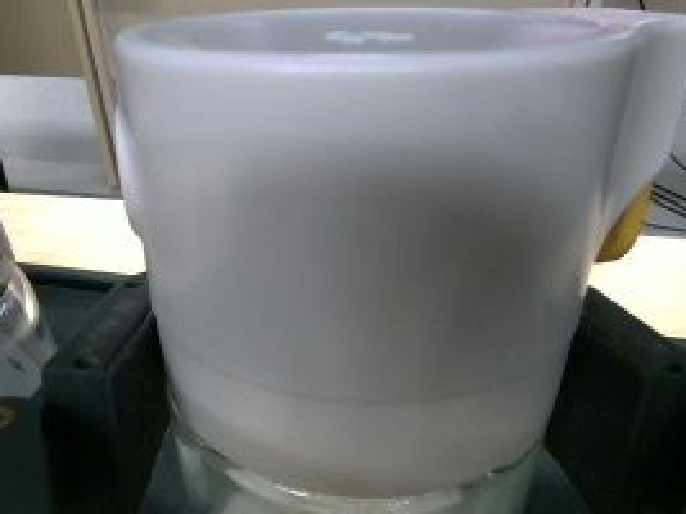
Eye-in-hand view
Tell me whether the white-lidded jar seen at (x=355, y=294) is closer to the camera than the point at (x=78, y=14).
A: No B: Yes
B
Give an estimate of the distance between the point at (x=37, y=230) and the white-lidded jar seen at (x=355, y=294).
A: 52.0 cm B: 30.7 cm
B
Depth-wise, which is further back, the point at (x=127, y=330) or the point at (x=37, y=230)?
A: the point at (x=37, y=230) B: the point at (x=127, y=330)
A
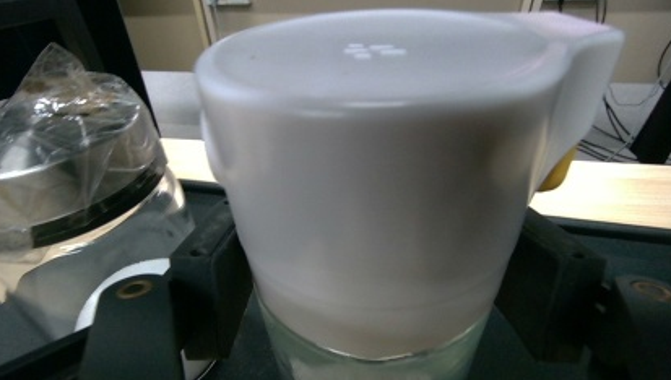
Tell me whether the white lid seen at (x=380, y=159) is closer to the camera than the point at (x=143, y=187).
A: No B: Yes
B
Give an estimate of the distance between the white lid seen at (x=380, y=159) and the point at (x=138, y=278).
A: 5.4 cm B: 11.7 cm C: 25.2 cm
A
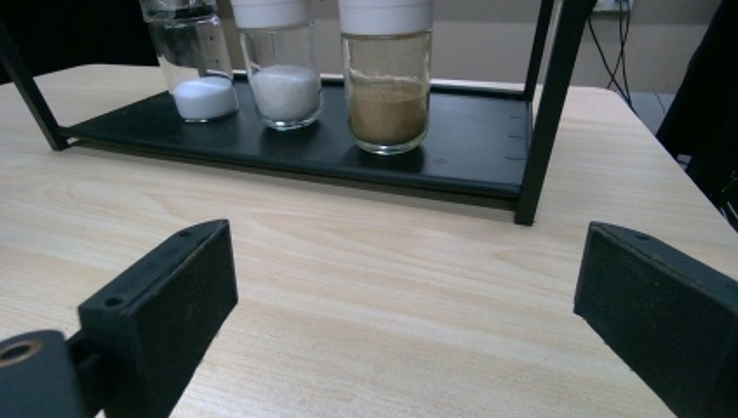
Tell me whether the point at (x=500, y=100) is closer to the camera than the upright post seen at (x=545, y=112).
A: Yes B: No
B
Give an estimate of the distance between the point at (x=427, y=51) and the upright post seen at (x=545, y=112).
A: 13.3 cm B: 9.2 cm C: 6.4 cm D: 19.3 cm
B
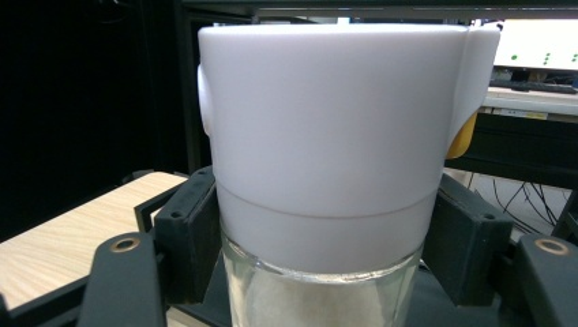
Tell me whether the point at (x=40, y=266) is closer to the camera than the point at (x=536, y=56).
A: No B: Yes
B
Give an estimate of the distance between the point at (x=40, y=266) and the point at (x=44, y=19).
A: 163.6 cm B: 111.2 cm
B
